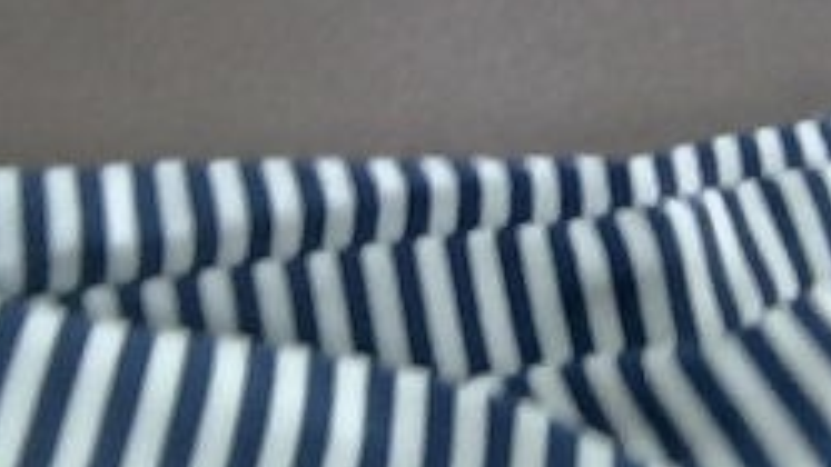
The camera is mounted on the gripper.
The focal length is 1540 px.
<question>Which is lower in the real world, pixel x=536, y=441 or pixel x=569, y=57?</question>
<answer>It's pixel x=569, y=57.</answer>
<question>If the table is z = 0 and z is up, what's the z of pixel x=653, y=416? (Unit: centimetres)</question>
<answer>Its height is 2.0 cm.</answer>
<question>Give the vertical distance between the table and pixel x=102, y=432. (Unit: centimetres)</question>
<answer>It's 1.9 cm up.</answer>
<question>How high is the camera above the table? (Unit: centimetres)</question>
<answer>The camera is at 18.9 cm.</answer>
